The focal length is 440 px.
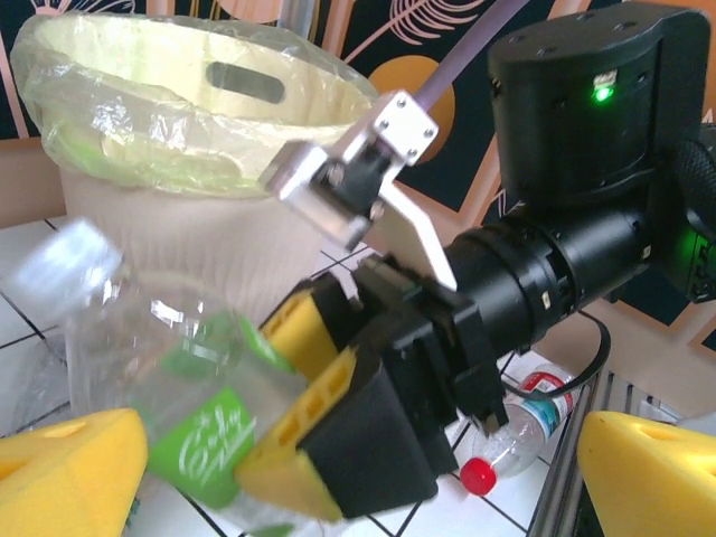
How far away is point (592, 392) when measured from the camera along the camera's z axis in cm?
64.1

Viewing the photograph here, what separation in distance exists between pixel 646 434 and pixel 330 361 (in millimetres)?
158

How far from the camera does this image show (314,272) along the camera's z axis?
68.3 centimetres

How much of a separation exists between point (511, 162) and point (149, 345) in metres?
0.153

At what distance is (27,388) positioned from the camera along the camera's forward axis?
1.334 feet

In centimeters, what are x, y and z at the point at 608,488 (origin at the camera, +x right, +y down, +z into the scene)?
(4.9, 4.2, 8.5)

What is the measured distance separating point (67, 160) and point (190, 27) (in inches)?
9.66

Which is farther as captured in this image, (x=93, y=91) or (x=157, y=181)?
(x=157, y=181)

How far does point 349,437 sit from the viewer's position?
140 millimetres

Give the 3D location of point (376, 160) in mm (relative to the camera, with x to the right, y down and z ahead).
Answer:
(7, -38, 153)

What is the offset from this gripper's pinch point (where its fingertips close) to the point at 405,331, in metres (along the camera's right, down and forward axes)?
(0.015, -0.014, 0.052)

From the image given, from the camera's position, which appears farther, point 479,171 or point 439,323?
point 479,171

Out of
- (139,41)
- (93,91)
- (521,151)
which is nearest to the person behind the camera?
(521,151)

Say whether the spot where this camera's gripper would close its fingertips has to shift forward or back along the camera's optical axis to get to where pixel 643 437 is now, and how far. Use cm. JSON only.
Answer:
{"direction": "back", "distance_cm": 1.7}

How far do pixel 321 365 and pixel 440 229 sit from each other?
23.49 inches

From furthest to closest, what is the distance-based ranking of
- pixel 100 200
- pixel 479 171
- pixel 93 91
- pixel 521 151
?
1. pixel 479 171
2. pixel 100 200
3. pixel 93 91
4. pixel 521 151

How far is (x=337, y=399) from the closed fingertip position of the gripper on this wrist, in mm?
51

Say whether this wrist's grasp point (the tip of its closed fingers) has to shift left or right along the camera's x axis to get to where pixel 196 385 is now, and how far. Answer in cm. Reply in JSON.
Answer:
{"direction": "left", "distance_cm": 5.3}

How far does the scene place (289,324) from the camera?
0.685 feet

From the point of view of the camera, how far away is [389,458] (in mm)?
146

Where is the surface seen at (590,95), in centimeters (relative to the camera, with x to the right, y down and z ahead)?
(8.0, -6.0, 14.9)

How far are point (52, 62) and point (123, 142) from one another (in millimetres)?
61

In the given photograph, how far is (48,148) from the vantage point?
27.9 cm

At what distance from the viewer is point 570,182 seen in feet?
0.558

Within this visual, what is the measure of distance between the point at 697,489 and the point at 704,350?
0.708 m

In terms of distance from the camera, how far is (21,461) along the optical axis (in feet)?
0.228

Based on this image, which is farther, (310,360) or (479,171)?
(479,171)
